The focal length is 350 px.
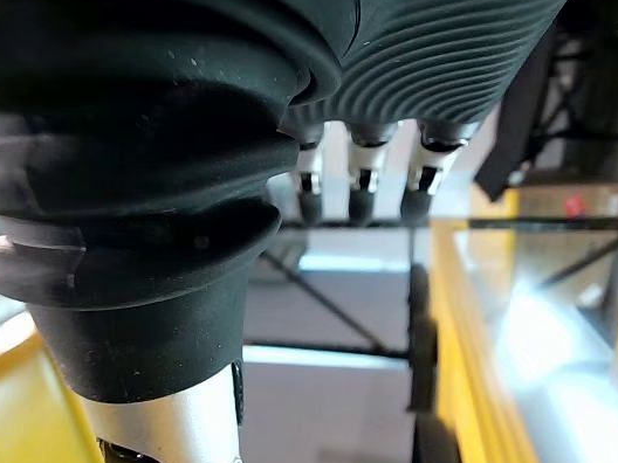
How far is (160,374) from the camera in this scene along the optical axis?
0.063 m

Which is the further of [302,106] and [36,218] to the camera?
[302,106]

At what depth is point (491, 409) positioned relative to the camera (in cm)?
34.3

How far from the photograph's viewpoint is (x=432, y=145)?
129 millimetres

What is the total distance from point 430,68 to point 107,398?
94mm

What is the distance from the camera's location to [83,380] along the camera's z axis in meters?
0.061

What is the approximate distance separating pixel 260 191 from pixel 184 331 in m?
0.030

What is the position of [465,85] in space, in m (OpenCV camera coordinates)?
(0.038, -0.035, 0.088)

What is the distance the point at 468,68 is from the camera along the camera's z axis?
0.082 m

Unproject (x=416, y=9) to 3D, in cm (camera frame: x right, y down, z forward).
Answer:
(1.9, -3.9, 6.4)

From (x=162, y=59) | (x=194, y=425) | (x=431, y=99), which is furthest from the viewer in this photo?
(x=431, y=99)

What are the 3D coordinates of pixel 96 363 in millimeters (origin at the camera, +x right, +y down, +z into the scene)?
(-37, 23, 60)

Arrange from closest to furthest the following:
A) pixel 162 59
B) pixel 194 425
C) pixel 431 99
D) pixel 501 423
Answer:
pixel 162 59 → pixel 194 425 → pixel 431 99 → pixel 501 423

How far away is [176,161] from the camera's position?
50 mm

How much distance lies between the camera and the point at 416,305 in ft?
2.742

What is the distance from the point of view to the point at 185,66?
49mm

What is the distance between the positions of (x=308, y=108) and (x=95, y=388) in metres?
0.080

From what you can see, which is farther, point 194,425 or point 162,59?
point 194,425

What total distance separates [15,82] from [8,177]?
1.2 cm

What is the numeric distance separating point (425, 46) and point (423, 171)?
0.082 metres

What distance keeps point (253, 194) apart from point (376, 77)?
0.040 metres

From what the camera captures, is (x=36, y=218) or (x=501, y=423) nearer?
(x=36, y=218)

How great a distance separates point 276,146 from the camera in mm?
64
